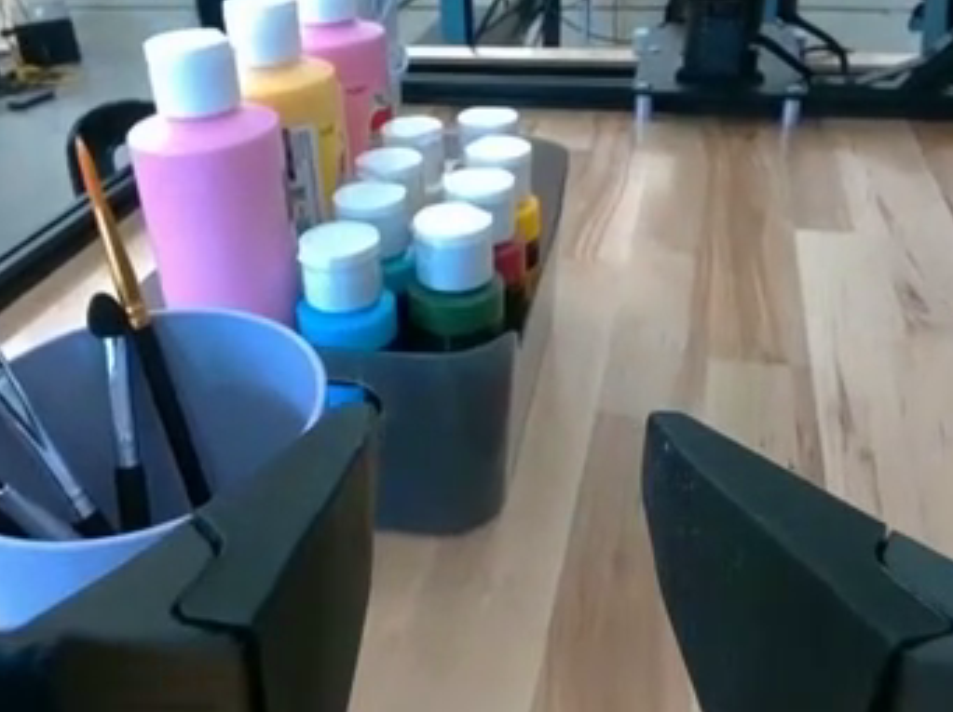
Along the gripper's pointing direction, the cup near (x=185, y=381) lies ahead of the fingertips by 9.5 cm.
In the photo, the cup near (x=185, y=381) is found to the left of the gripper.
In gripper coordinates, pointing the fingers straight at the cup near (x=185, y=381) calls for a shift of 6.8 cm left and 3.2 cm down.
